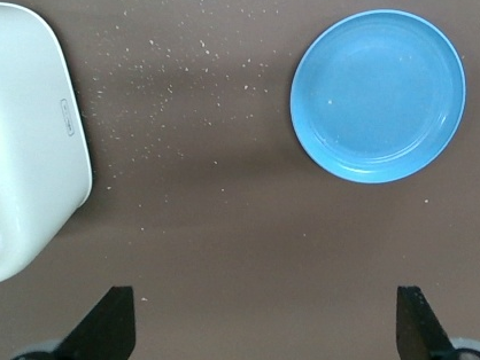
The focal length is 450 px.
**As the wrist camera sees it, which direction, right or left, takes the gripper away from contact with the toaster?**
right

**In a 180-degree rotated copy of this photo, is the gripper to the left of the toaster?**
yes

**To reach the blue plate at (379, 81) from the image centre, should the gripper move away from or towards the image's left edge?**
away from

